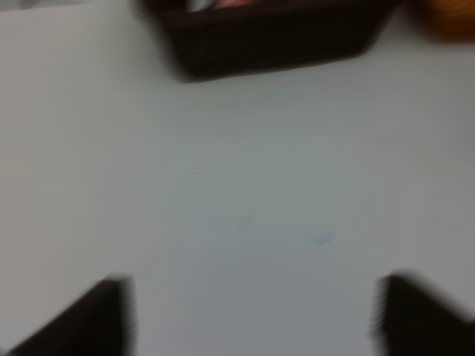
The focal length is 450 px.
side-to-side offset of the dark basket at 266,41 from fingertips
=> It's 2.7 cm right.
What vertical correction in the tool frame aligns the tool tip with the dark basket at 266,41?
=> You need 2.2 cm up.
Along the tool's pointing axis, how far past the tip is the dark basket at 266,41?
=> That'd be 41.5 cm.
